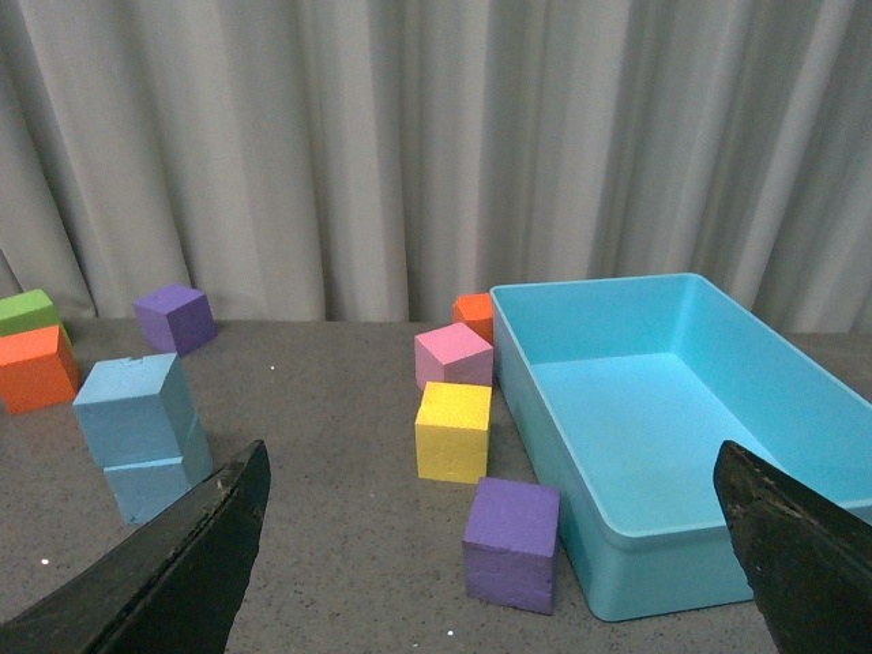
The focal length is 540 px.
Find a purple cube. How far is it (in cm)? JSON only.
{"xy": [510, 538], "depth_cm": 34.1}
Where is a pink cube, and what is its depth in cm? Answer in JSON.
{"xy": [453, 354], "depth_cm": 52.4}
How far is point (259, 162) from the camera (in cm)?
60.7
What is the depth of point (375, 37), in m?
0.548
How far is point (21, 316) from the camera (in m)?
0.611
